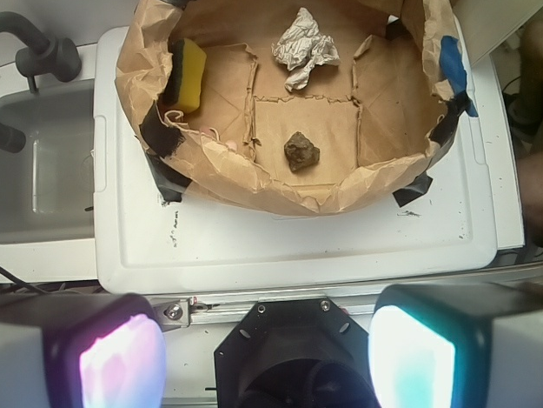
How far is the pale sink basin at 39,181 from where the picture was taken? 34.9 centimetres
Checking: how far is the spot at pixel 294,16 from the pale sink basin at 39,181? 37.3 centimetres
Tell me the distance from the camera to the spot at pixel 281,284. 27.6 centimetres
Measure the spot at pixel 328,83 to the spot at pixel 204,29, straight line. 14.0 centimetres
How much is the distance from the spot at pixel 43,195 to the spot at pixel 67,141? 7.8 centimetres
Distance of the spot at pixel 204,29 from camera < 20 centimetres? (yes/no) no
